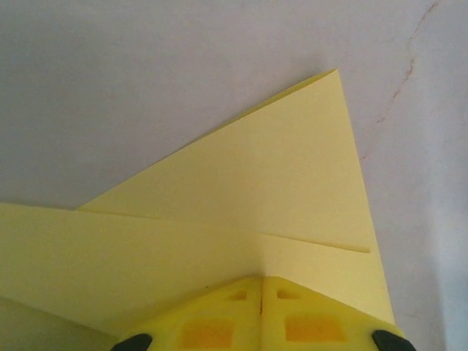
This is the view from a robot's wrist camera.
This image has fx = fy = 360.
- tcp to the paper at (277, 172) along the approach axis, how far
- Estimated 9 mm.
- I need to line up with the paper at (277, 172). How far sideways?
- I'd say 4 mm to the right.
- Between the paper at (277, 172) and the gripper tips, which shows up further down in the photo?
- The gripper tips are further down in the photo.
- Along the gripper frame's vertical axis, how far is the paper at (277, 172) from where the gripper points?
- Should be 32 mm up.
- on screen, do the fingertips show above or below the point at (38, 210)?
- The fingertips appear below the point at (38, 210) in the photo.
